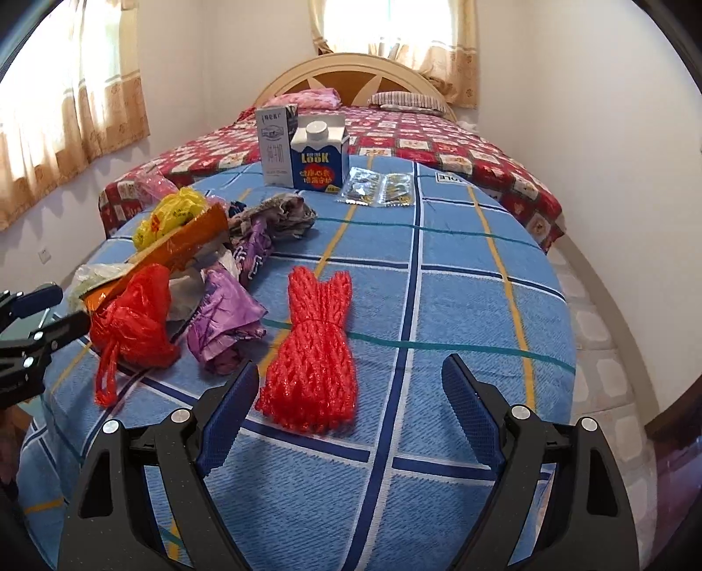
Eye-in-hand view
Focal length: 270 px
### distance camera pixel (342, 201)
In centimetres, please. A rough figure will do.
About 33 centimetres

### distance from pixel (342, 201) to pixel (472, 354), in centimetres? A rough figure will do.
About 25 centimetres

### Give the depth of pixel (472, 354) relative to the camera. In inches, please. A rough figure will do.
About 6 inches

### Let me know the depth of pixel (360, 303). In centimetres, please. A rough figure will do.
About 19 centimetres

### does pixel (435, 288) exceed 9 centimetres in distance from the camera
Yes

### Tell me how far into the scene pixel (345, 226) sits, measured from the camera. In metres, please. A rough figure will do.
About 0.28 metres

